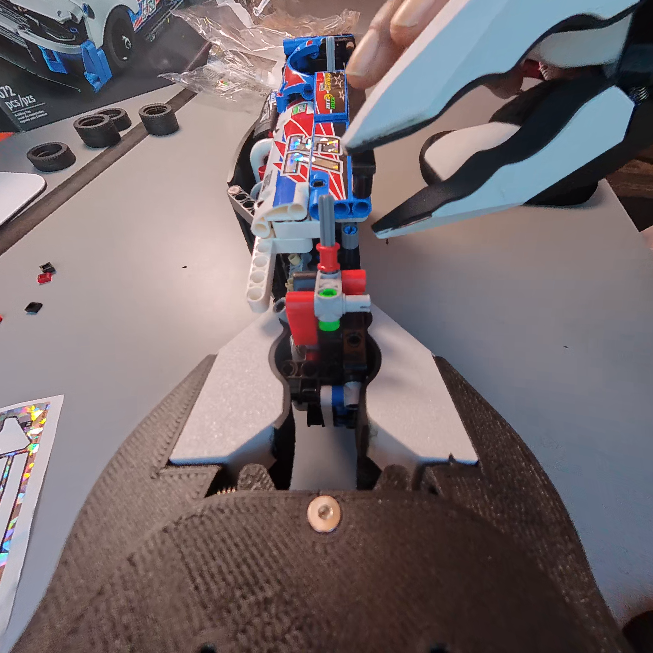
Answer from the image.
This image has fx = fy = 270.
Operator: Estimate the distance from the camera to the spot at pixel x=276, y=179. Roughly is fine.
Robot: approx. 10 cm
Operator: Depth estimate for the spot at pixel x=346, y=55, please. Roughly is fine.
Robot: approx. 16 cm
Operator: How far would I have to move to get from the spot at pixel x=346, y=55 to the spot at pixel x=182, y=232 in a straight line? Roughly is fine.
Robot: approx. 20 cm
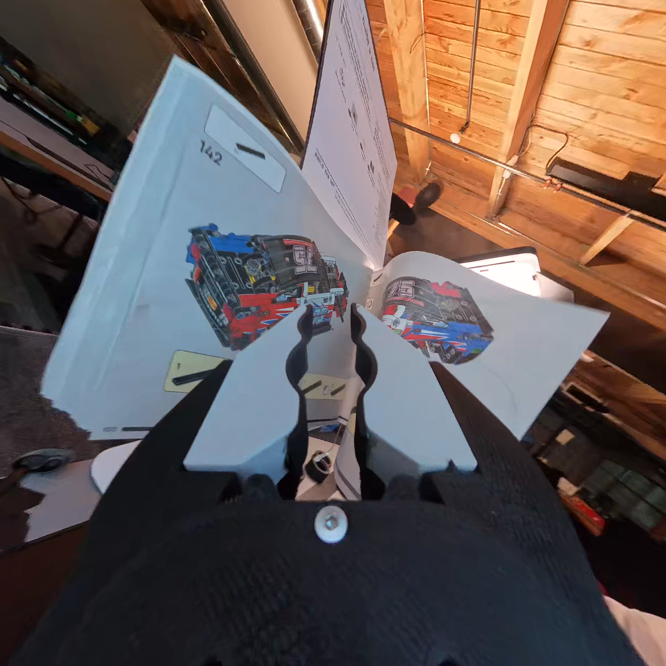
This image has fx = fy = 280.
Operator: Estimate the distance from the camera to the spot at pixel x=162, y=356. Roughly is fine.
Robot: approx. 15 cm
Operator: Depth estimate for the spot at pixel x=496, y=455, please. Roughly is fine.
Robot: approx. 7 cm
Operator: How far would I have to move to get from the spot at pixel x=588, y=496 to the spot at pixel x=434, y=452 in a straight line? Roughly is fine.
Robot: approx. 703 cm
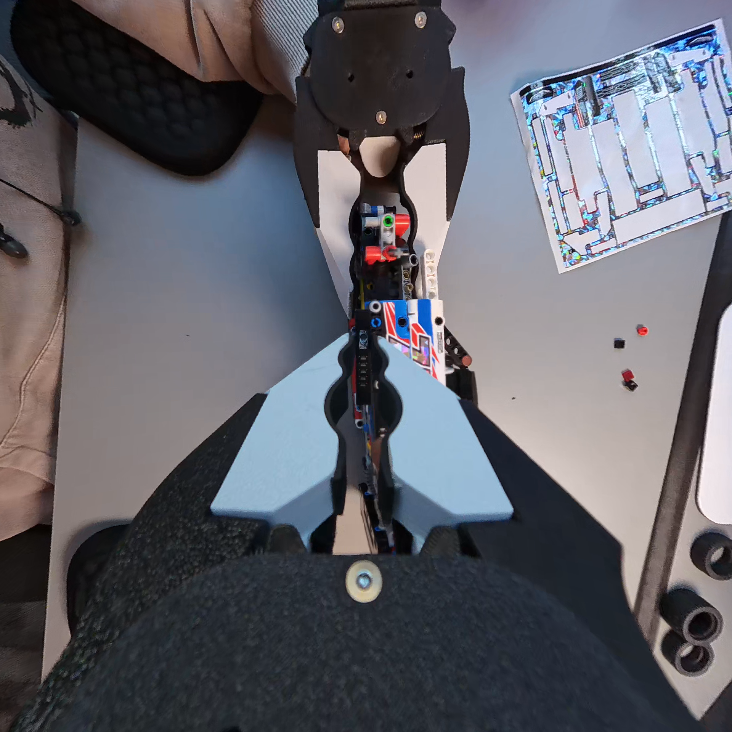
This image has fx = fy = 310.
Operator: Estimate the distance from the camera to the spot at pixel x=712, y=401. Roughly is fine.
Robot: approx. 30 cm
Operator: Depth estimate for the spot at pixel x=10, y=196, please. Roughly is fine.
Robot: approx. 22 cm
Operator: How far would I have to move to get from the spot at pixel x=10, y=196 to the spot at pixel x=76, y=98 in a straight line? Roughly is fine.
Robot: approx. 10 cm
